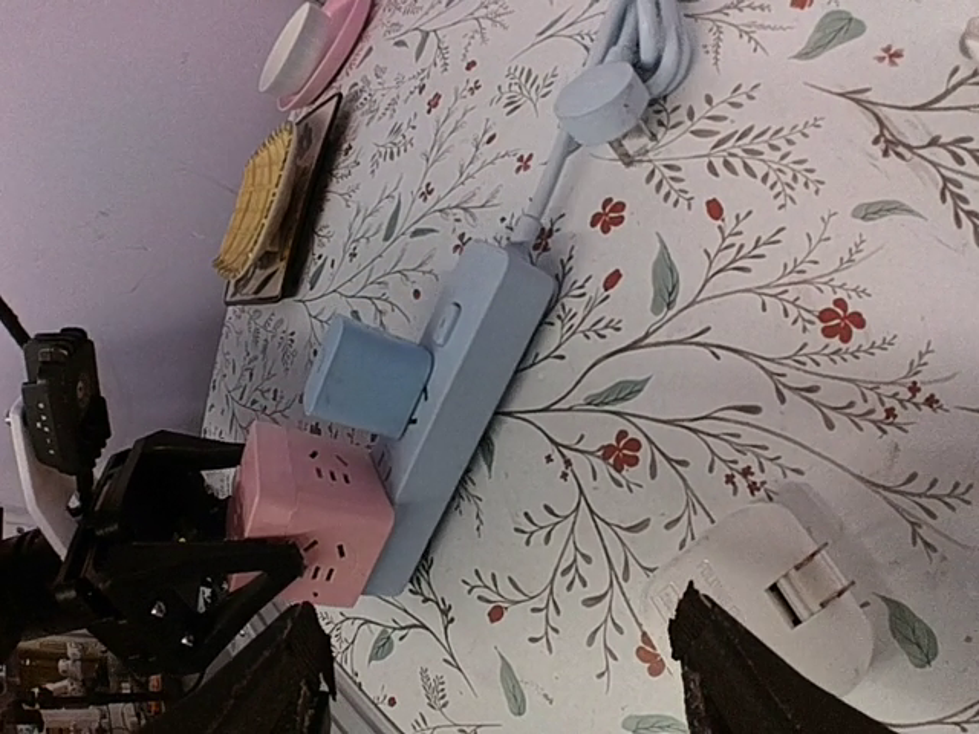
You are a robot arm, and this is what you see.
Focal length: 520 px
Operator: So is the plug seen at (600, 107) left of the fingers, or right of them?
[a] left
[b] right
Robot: b
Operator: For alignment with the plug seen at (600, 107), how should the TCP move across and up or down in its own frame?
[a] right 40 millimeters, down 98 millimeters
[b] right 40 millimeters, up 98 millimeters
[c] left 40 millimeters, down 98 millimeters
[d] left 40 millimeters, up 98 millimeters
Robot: b
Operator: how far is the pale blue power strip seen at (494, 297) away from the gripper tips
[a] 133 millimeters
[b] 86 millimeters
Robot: a
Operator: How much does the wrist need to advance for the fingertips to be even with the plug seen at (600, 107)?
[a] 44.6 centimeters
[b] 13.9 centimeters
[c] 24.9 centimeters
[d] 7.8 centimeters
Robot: b
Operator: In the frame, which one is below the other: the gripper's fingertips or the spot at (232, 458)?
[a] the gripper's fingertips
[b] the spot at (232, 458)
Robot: a
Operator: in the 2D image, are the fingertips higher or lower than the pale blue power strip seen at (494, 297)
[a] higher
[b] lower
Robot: b
